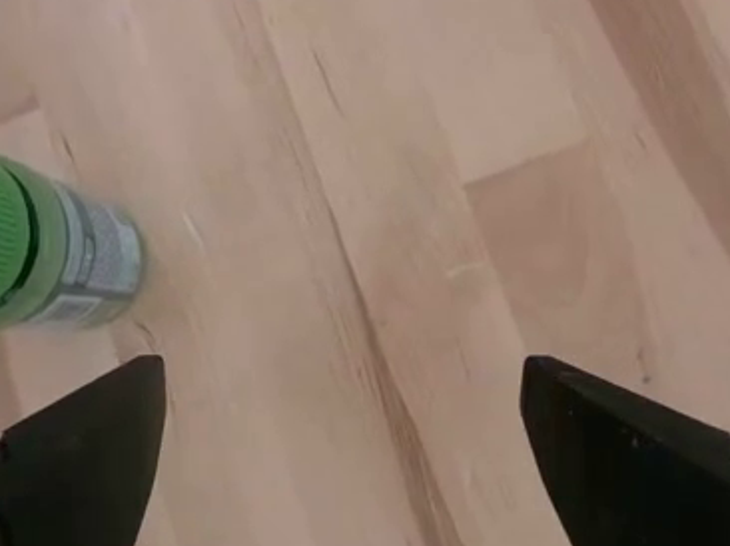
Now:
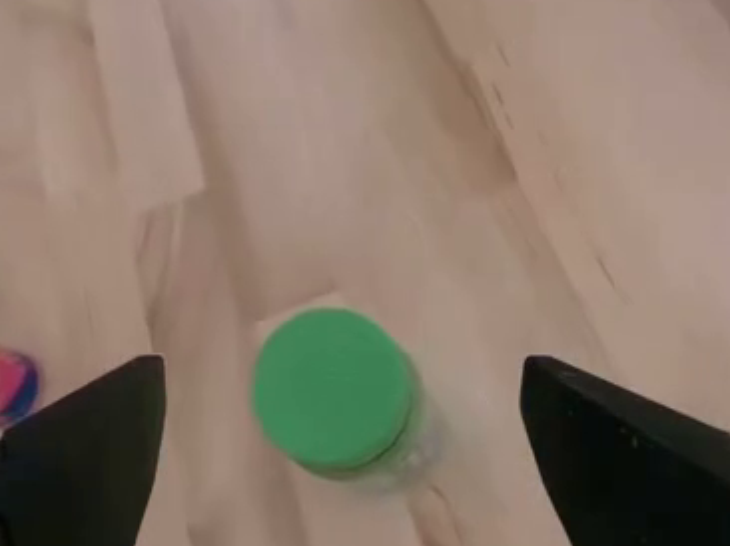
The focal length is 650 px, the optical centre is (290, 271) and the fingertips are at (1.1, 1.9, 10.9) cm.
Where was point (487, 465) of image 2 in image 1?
[190, 295]
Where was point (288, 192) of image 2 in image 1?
out of view
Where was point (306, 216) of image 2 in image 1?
[5, 15]
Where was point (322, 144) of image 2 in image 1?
out of view
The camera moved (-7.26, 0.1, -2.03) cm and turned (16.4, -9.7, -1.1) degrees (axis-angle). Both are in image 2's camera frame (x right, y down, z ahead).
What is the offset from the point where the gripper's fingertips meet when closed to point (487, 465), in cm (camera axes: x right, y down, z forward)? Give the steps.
In image 1: (190, 295)
Lens distortion: small
Without the rotation = (190, 295) rotated by (-16.4, 9.7, 1.1) degrees = (297, 487)
Parallax in x = 297 - 487 = -190 px
Pixels from centre = 297 - 290 = 7 px
Depth = (focal length * move right - pixels from centre * move ahead) / parallax = (650 * (-7.26) - 7 * (-2.03)) / (-190) = (-4719 - (-14.21)) / (-190) = -4704.79 / (-190) = 24.8 cm
Right of the camera = (x - centre x) * depth / focal length = (487 - 290) * 24.8 / 650 = 7.5 cm
Down from the camera = (y - centre y) * depth / focal length = (465 - 271) * 24.8 / 650 = 7.4 cm
From the fingertips = (right, down, depth) - fingertips = (7.5, 7.4, 24.8) - (1.1, 1.9, 10.9) = (6.4, 5.5, 13.9) cm
Would the fingertips close on that exact spot? no
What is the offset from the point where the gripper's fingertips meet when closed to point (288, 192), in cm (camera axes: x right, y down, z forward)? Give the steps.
In image 1: out of view, so can't triangulate
Depth: about 31.8 cm
Right of the camera = (x - centre x) * depth / focal length = (288 - 290) * 31.8 / 650 = -0.1 cm
Down from the camera = (y - centre y) * depth / focal length = (192 - 271) * 31.8 / 650 = -3.9 cm
From the fingertips = (right, down, depth) - fingertips = (-0.1, -3.9, 31.8) - (1.1, 1.9, 10.9) = (-1.2, -5.8, 20.9) cm
Would the fingertips close on that exact spot? no
